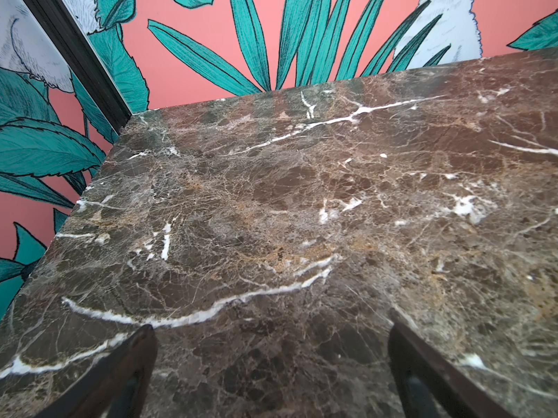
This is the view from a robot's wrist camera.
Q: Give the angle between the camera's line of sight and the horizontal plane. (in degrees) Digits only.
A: 51
